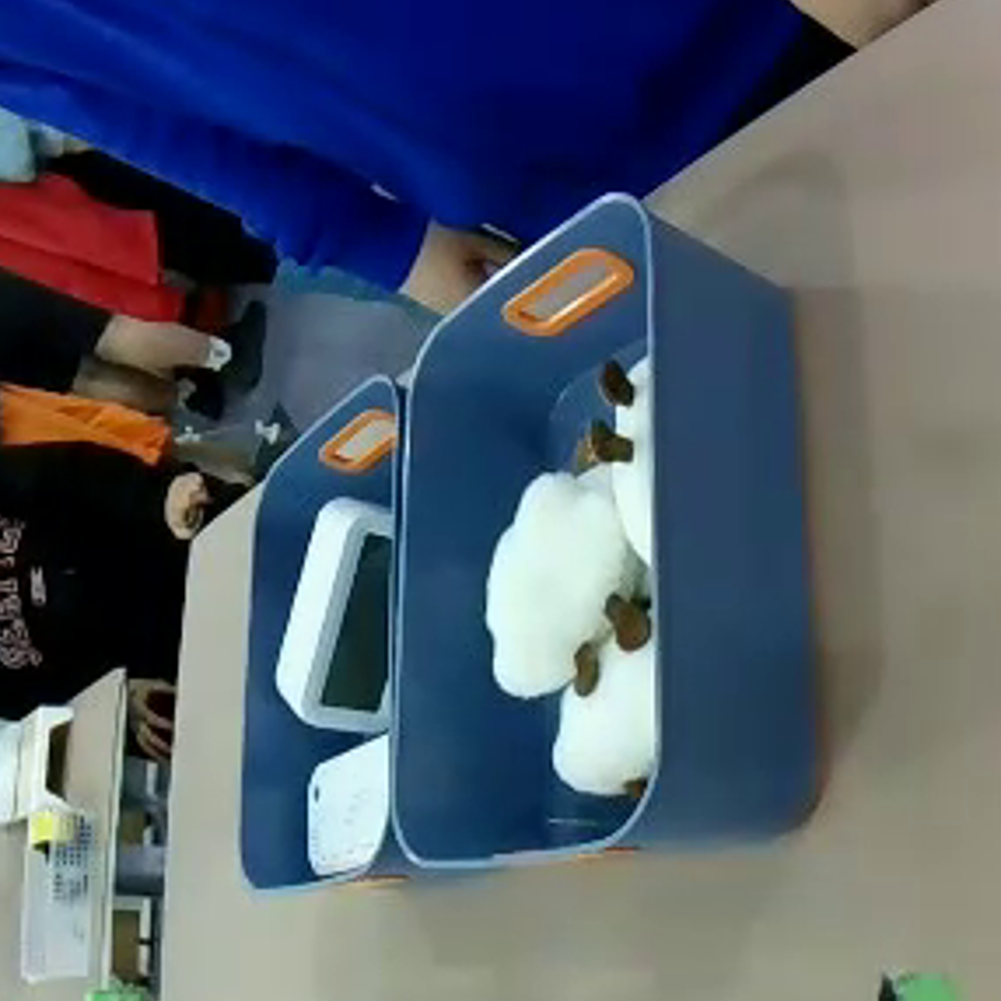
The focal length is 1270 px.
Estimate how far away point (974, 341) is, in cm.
45.4
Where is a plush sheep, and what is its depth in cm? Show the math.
Location: (561, 568)
Edges: (548, 474), (575, 671)
Size in pixels = sqrt((575 - 548)**2 + (671 - 474)**2) = 199 px
True size ~ 8.6 cm
Depth = focal length * true size / size in pixels = 1270 * 8.6 / 199 = 54.9 cm
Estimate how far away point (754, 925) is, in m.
0.519
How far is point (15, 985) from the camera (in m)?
2.226
